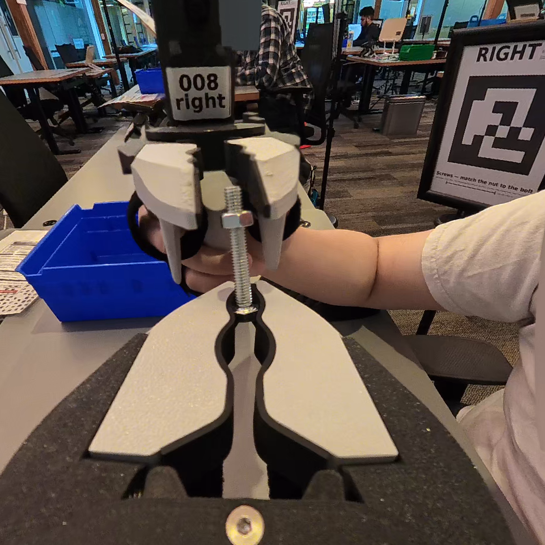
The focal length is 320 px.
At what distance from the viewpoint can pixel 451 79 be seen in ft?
2.26

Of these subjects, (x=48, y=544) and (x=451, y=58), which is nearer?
(x=48, y=544)

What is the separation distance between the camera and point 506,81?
2.046 ft

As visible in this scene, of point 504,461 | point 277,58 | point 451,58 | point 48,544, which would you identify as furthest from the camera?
point 277,58

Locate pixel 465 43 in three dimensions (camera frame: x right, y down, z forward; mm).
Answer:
(339, -402, 649)

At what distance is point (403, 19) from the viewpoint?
14.601ft

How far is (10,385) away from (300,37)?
6.34 metres

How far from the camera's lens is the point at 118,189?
0.97 m

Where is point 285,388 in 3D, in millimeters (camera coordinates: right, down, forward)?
(3, 29, 77)

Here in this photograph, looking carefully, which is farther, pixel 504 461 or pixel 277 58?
pixel 277 58

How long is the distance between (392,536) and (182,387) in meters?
0.05

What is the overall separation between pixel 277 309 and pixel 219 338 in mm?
25

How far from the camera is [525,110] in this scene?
617 millimetres

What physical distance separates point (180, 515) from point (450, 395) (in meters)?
0.65

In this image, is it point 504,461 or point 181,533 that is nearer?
point 181,533

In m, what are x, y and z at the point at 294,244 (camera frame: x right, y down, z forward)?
(0.021, -0.027, 0.362)

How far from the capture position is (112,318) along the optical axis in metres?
0.45

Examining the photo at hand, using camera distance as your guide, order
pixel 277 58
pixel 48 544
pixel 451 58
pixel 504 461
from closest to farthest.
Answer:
pixel 48 544 → pixel 504 461 → pixel 451 58 → pixel 277 58

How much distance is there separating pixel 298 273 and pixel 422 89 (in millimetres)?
6076

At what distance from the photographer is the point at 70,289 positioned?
405mm

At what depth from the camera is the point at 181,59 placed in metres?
0.20

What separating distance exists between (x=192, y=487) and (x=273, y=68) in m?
2.23

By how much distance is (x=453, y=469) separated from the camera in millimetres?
61
